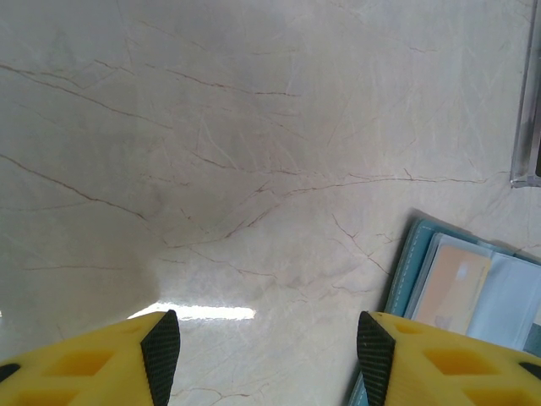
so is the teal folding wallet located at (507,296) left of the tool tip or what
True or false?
False.

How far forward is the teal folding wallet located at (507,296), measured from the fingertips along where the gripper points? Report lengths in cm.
9

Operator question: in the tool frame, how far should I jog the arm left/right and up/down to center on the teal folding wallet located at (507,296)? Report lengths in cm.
right by 15, down by 7

